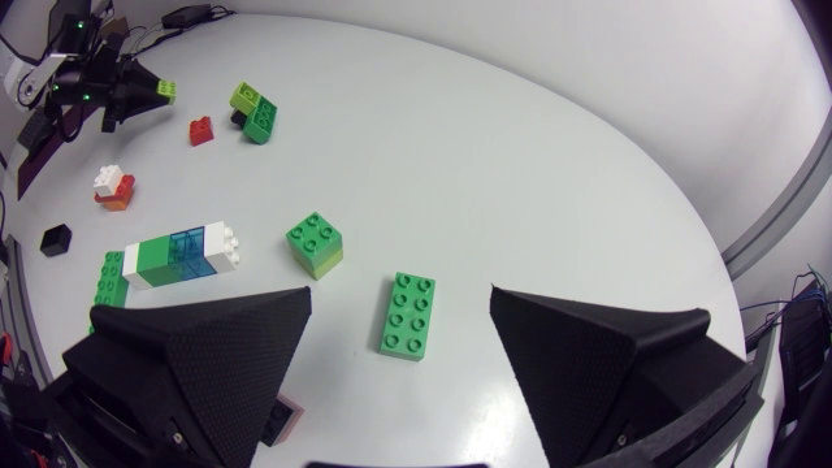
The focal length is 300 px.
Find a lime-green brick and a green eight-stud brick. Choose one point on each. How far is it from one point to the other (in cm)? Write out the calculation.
Lime-green brick: at (316, 245), depth ≈ 20.7 cm
Green eight-stud brick: at (406, 313), depth ≈ 20.8 cm
Offset in the image plane ≈ 8.2 cm
Depth offset = 20.8 − 20.7 = 0.1 cm
Straight-line distance = √(offset in the image plane² + depth offset²) = √(8.2² + 0.1²) = 8.2 cm
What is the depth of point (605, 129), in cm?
48.4
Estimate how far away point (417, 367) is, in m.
0.203
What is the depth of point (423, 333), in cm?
20.1
